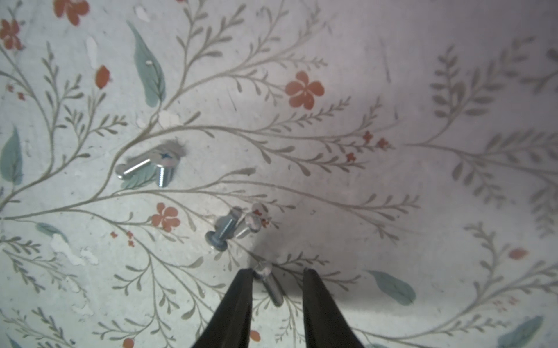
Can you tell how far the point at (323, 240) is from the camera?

94 mm

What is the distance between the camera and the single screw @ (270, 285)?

101 mm

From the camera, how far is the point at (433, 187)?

82 mm

